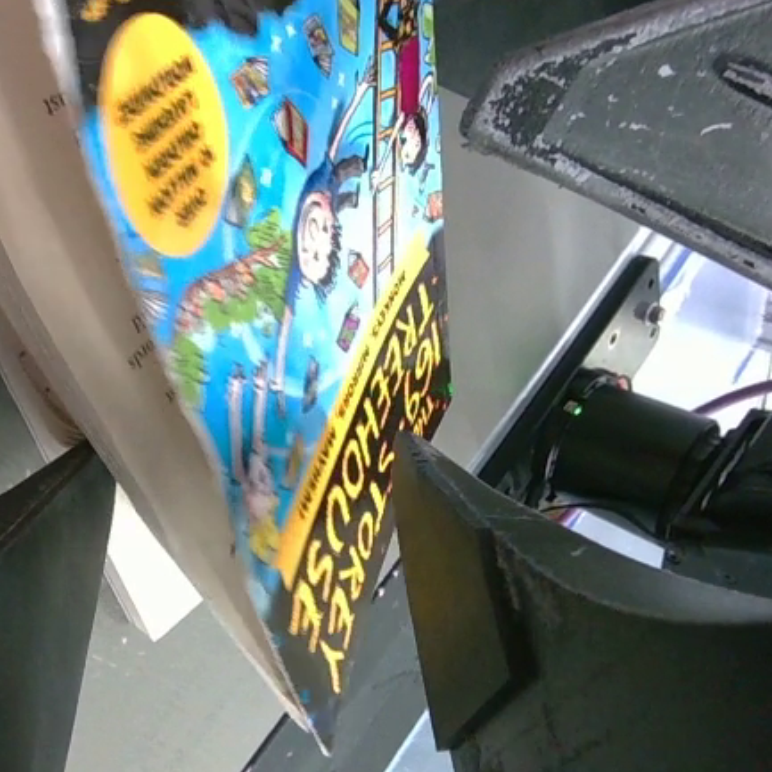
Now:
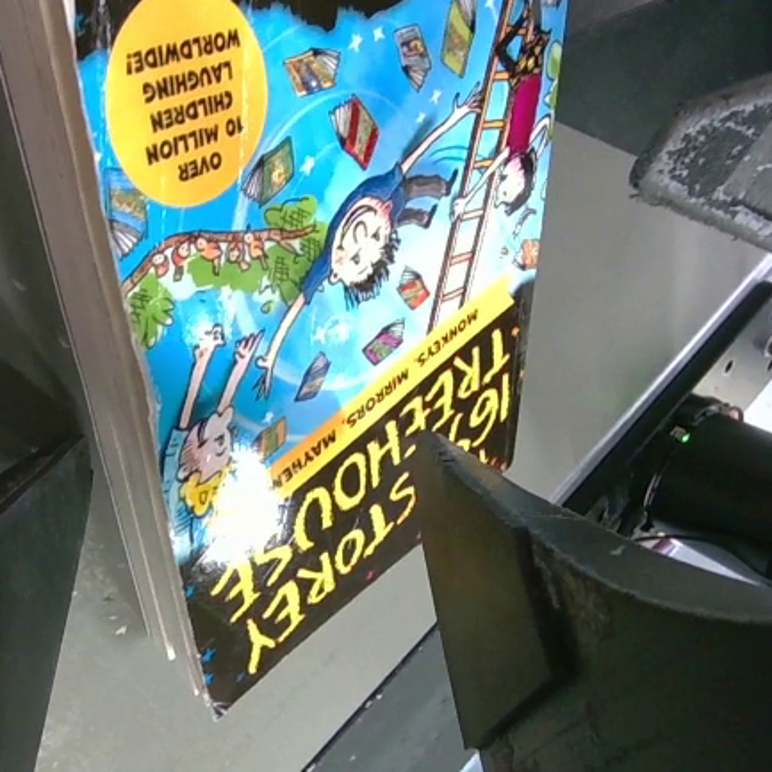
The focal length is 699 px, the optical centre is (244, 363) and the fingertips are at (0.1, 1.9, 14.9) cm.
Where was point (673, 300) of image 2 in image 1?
[555, 280]
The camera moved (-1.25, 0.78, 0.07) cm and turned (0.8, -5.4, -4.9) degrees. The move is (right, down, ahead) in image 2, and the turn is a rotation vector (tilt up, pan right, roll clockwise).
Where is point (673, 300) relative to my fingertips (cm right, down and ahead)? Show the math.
In image 1: (555, 280)
Lens distortion: small, but the parallax is too slight for a reliable depth
Depth ≈ 29.3 cm
Right of the camera ≈ 18.2 cm
Down from the camera ≈ -2.7 cm
From the fingertips = (right, down, depth) − fingertips = (18.2, -2.7, 29.3) − (0.1, 1.9, 14.9) = (18.1, -4.6, 14.4) cm
If I closed now, would that point be between the fingertips? no
